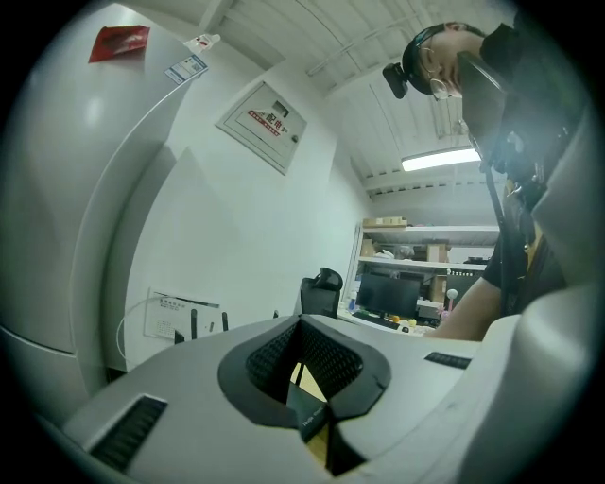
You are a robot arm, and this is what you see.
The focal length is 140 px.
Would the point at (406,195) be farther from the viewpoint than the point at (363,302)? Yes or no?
yes
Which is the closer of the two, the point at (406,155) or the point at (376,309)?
the point at (376,309)
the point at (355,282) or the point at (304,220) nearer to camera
the point at (304,220)
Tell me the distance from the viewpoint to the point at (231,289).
approximately 0.62 metres
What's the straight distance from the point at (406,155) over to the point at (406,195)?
approximately 0.83 metres
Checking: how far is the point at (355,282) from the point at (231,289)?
approximately 1.42 metres
